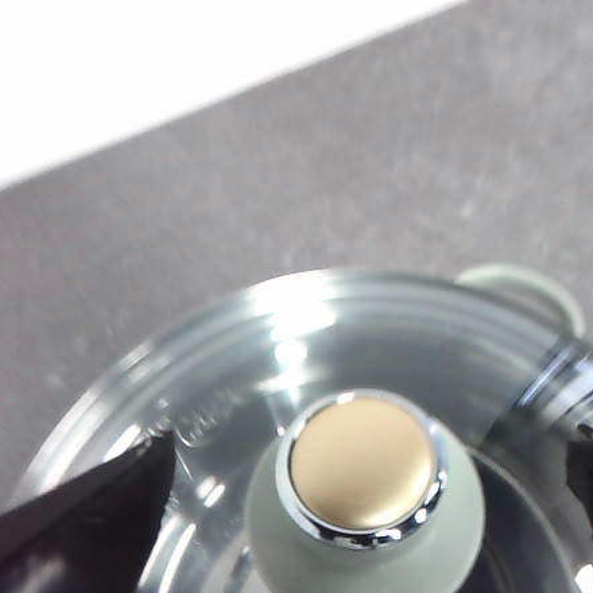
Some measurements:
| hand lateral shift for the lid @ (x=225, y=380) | Left: 64 mm. |
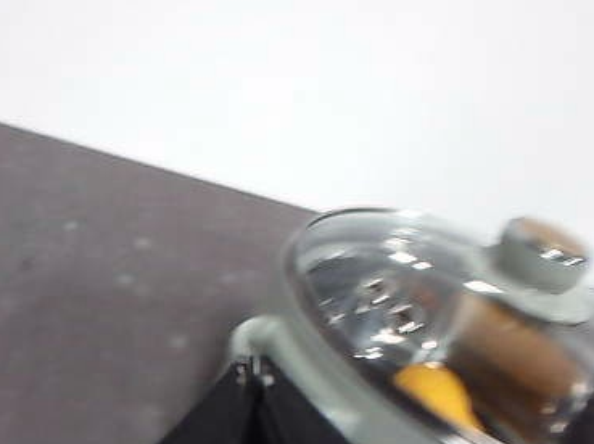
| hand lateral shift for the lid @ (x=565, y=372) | Right: 188 mm. |
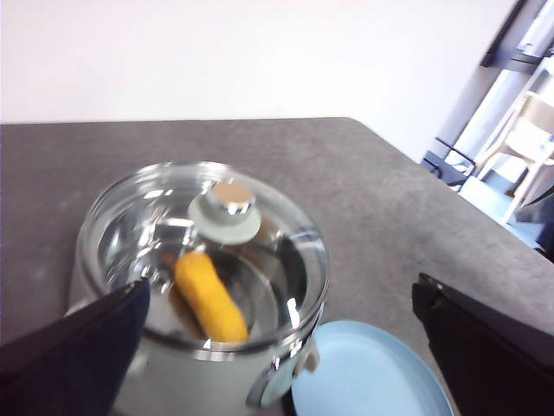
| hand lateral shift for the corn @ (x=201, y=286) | Left: 88 mm. |
